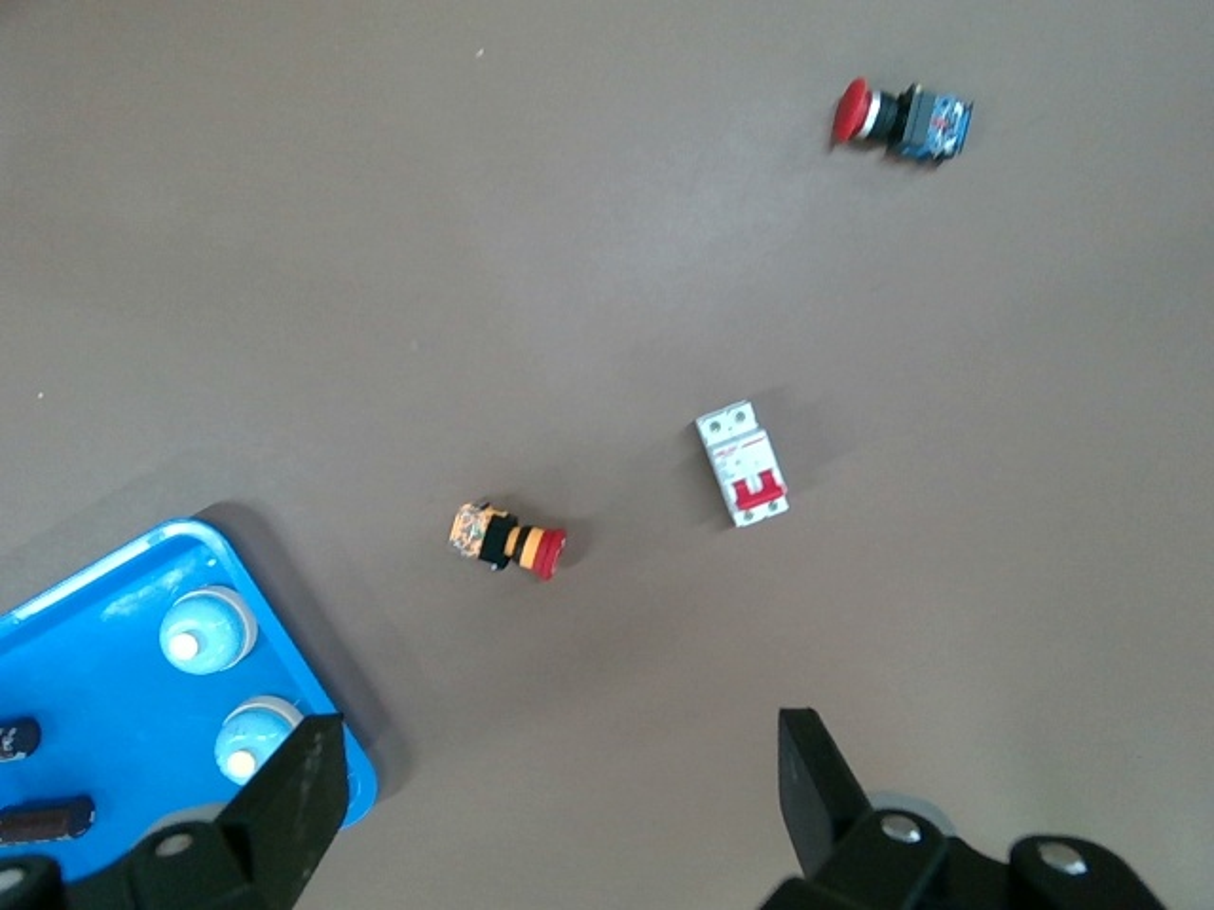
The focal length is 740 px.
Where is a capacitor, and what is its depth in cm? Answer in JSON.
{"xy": [42, 821], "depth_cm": 55.5}
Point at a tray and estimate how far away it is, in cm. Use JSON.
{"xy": [287, 647], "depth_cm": 52.9}
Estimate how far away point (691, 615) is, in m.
0.548
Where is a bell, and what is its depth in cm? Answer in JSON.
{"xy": [205, 632], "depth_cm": 51.7}
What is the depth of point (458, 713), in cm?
56.7
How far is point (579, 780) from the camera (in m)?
0.573
